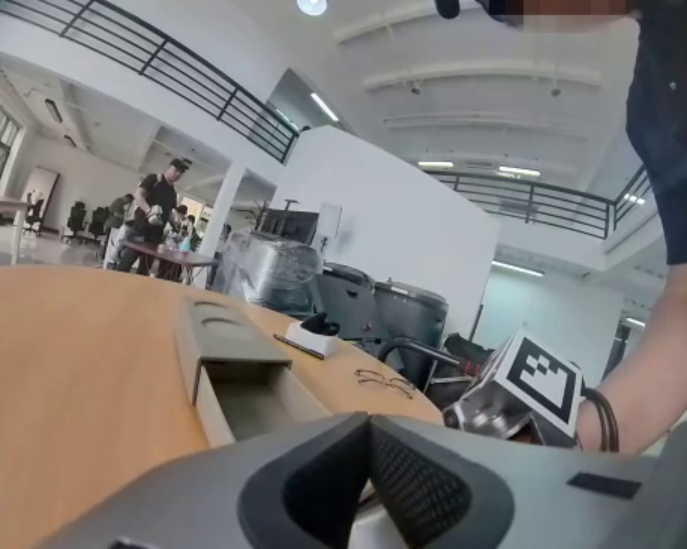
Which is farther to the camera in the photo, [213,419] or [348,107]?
[348,107]

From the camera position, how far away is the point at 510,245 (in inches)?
140.38

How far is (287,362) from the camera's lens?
13.07 inches

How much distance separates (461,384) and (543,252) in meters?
3.436

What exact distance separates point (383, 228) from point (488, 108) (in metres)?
5.401

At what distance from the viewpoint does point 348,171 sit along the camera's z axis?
393.0 cm

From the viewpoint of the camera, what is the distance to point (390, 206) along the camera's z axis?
3.268 m

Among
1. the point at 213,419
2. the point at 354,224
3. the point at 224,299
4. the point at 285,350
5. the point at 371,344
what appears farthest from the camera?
the point at 354,224

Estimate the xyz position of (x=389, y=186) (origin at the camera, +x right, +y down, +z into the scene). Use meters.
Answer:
(0.685, -1.370, 3.363)

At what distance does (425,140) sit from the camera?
7.171 metres

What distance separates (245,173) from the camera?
4808 millimetres

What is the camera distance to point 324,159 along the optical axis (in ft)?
14.449

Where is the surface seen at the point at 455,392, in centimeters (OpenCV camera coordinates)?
(86.1, 91.6, 148.4)

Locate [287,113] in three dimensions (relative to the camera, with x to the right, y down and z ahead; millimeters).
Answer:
(-1880, -5171, 6512)

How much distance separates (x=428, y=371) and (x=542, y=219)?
4.225 m

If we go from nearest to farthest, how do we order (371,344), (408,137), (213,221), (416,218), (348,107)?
(371,344) → (416,218) → (213,221) → (348,107) → (408,137)

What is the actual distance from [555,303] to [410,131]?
7029mm

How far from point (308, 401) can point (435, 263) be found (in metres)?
2.728

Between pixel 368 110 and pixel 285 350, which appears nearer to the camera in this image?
pixel 285 350

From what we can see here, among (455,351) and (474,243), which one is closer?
(455,351)

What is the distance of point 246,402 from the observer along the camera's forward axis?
11.18 inches

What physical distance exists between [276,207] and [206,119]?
2.316 m

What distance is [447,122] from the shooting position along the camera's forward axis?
19.260 feet
